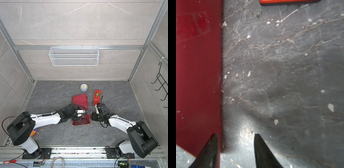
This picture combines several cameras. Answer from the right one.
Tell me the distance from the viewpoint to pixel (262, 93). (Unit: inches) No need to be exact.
Roughly 5 inches

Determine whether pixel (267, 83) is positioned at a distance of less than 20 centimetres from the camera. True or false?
True

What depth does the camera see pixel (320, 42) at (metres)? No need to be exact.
Roughly 0.11 metres

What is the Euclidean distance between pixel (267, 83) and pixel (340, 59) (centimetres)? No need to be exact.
Roughly 7 centimetres

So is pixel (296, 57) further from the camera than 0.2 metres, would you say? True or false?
False

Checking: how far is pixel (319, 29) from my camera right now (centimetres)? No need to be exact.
Roughly 11 centimetres

